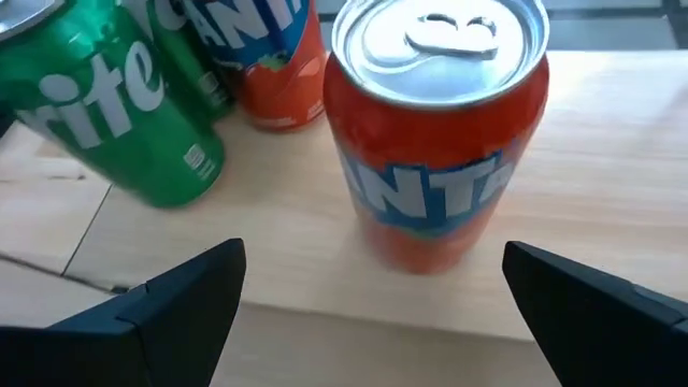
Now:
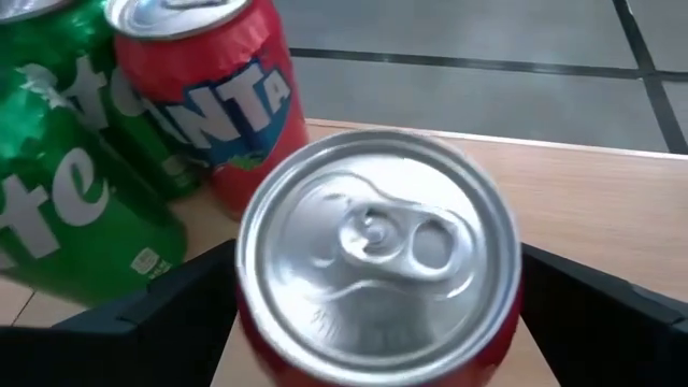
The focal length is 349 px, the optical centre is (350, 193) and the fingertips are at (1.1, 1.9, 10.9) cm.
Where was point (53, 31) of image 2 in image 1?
out of view
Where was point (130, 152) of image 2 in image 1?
[172, 67]
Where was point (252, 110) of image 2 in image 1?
[277, 6]
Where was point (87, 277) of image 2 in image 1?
[152, 164]
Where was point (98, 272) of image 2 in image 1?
[160, 160]
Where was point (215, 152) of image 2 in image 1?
[247, 51]
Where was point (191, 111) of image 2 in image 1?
[227, 6]
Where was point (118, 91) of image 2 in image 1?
[161, 5]
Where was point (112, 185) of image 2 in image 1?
[165, 80]
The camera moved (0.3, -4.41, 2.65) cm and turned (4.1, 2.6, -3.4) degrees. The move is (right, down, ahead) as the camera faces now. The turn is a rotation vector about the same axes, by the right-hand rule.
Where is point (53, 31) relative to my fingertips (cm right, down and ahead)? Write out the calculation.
Match in image 1: out of view, so can't triangulate
Estimated depth ≈ 12.9 cm
Right of the camera ≈ -11.1 cm
Down from the camera ≈ -6.1 cm
Offset = (right, down, depth) - fingertips = (-11.1, -6.1, 12.9) - (1.1, 1.9, 10.9) = (-12.2, -8.0, 2.0) cm
Between the fingers? no
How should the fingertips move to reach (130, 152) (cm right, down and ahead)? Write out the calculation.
Match in image 1: (172, 67)
Lens distortion: small
With the camera's turn undone = (172, 67) rotated by (-4.1, -2.6, 3.4) degrees = (163, 81)
Parallax in y = 81 - 152 = -71 px
Pixels from centre = 81 - 193 = -112 px
Depth = (focal length × move down - pixels from centre × move ahead) / parallax = (349 × (-4.41) - (-112) × 2.65) / (-71) = (-1539.09 - (-296.8)) / (-71) = -1242.29 / (-71) = 17.5 cm
Right of the camera ≈ -11.2 cm
Down from the camera ≈ -2.1 cm
Offset = (right, down, depth) - fingertips = (-11.2, -2.1, 17.5) - (1.1, 1.9, 10.9) = (-12.3, -4.0, 6.6) cm
Between the fingers? no
